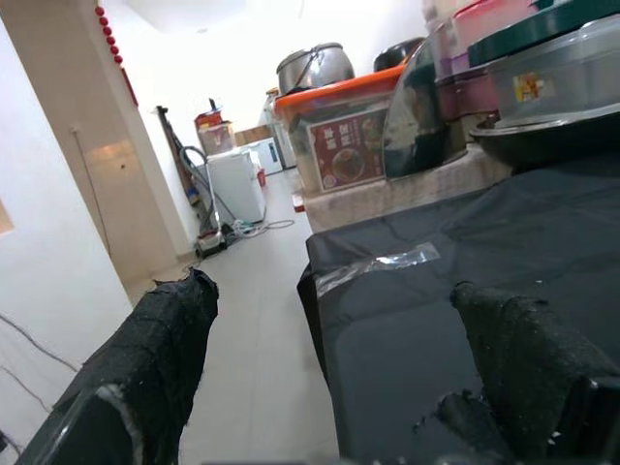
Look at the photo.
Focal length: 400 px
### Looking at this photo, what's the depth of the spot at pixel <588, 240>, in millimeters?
It's roughly 467 millimeters from the lens.

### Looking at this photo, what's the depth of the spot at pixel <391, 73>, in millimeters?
It's roughly 1041 millimeters from the lens.

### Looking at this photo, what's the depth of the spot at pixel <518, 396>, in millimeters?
It's roughly 77 millimeters from the lens.

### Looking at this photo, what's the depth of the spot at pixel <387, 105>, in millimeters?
It's roughly 1058 millimeters from the lens.

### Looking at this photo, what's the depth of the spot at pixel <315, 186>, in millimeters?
It's roughly 1137 millimeters from the lens.

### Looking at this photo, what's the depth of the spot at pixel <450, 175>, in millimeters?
It's roughly 1090 millimeters from the lens.

